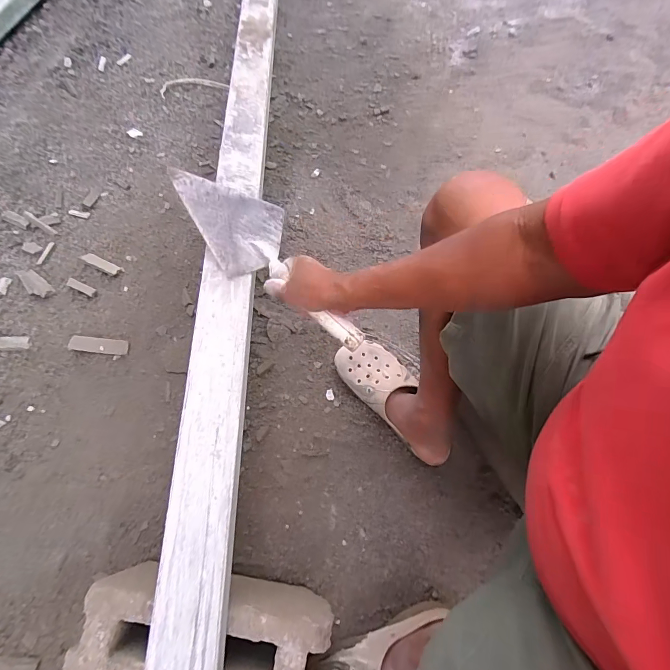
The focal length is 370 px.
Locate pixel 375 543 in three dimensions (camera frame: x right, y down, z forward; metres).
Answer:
(0.073, 0.373, 0.653)

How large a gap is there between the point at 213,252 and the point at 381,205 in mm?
530

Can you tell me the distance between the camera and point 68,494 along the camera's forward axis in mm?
641

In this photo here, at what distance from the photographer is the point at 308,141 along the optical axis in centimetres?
103.3

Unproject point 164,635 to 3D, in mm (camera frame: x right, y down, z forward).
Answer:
(-190, 334, 406)

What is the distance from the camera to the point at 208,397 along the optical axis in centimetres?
50.2

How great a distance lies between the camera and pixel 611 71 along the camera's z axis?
105.8cm

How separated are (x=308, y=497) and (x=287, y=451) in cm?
8.9

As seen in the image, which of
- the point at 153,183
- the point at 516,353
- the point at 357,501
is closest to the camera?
the point at 516,353

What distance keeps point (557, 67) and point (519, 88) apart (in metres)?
0.14

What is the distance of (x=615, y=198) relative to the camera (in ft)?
0.78

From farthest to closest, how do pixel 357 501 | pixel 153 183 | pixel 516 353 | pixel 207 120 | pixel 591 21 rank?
pixel 591 21
pixel 207 120
pixel 153 183
pixel 357 501
pixel 516 353

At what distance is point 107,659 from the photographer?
42.9 cm

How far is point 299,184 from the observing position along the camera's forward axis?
96.5 centimetres

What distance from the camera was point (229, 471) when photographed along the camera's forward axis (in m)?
0.47

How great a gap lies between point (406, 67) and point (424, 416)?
3.631 ft

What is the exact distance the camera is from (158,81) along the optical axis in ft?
3.63

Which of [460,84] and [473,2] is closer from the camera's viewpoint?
[460,84]

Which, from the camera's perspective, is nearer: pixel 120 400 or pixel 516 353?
pixel 516 353

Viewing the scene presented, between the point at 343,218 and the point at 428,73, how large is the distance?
616 millimetres

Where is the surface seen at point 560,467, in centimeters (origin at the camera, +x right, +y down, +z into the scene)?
(18.8, 11.1, 30.5)

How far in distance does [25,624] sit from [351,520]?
1.751 feet

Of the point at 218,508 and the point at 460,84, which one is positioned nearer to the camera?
the point at 218,508
